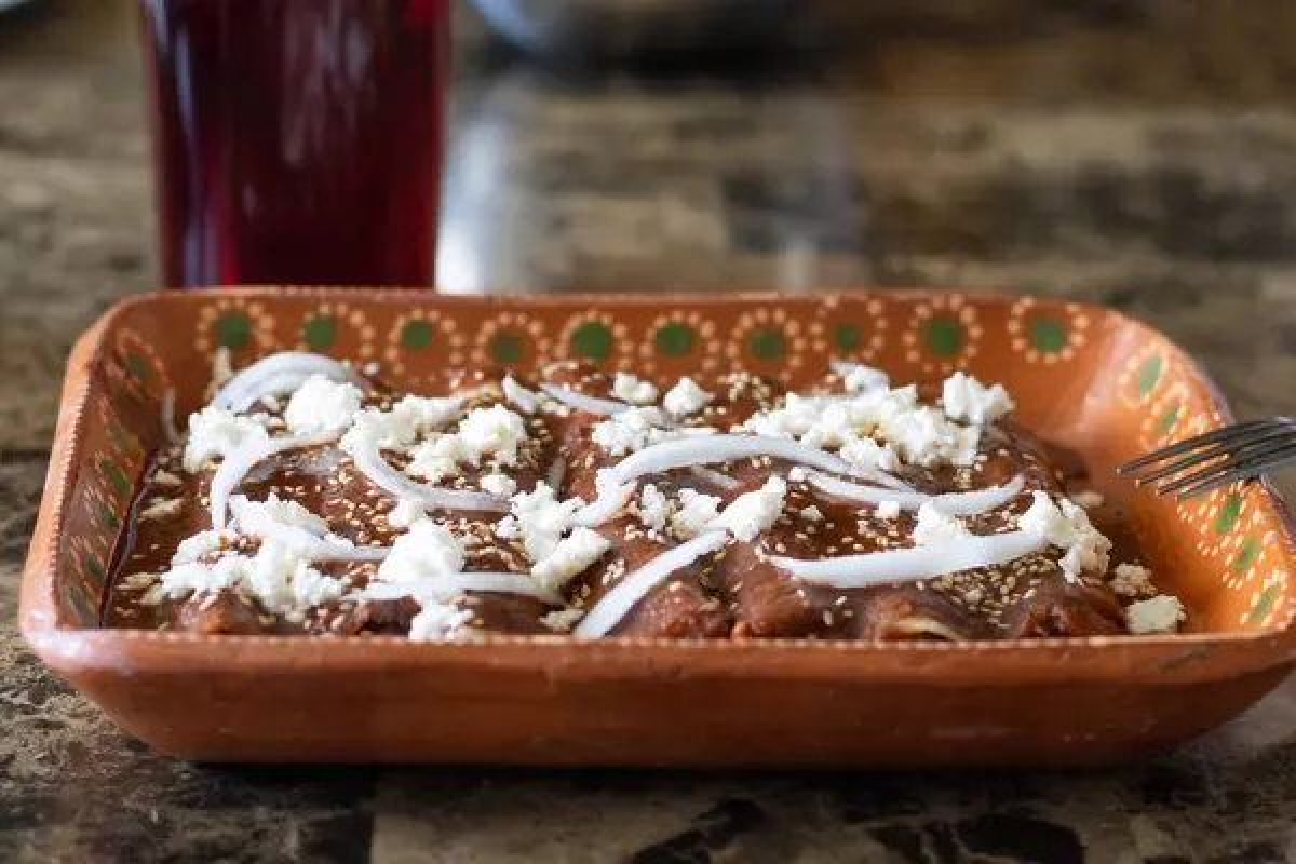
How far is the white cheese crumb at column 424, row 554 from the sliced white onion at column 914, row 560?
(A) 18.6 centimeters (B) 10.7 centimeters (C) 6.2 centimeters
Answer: B
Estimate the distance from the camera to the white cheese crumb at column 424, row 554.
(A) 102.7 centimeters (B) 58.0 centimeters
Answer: B
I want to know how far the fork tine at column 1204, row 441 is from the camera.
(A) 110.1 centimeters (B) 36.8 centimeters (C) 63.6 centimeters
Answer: C
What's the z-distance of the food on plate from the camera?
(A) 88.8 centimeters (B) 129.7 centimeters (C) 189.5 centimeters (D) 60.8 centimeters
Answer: D
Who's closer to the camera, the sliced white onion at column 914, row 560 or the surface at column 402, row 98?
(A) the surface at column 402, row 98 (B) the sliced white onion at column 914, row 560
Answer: B
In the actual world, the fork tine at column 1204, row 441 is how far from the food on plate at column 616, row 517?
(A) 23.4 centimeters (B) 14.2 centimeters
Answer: B
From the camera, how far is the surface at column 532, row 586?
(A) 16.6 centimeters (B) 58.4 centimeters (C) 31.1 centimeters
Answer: B
